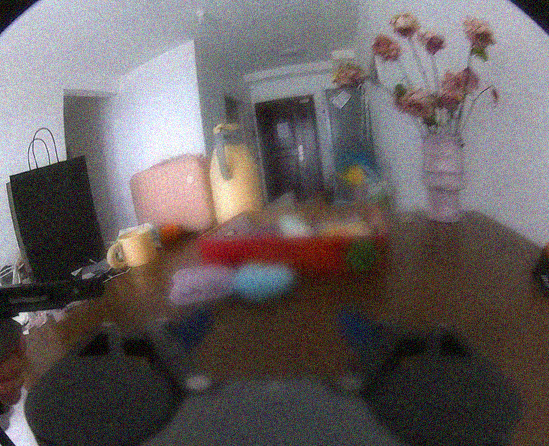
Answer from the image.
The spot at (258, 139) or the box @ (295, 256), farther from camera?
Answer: The spot at (258, 139)
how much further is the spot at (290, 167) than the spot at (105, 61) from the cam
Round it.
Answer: Approx. 2.7 m
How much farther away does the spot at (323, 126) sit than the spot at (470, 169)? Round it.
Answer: Approx. 3.7 m
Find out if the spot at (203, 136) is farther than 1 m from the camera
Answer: Yep
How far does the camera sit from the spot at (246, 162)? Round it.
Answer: Approx. 0.7 m
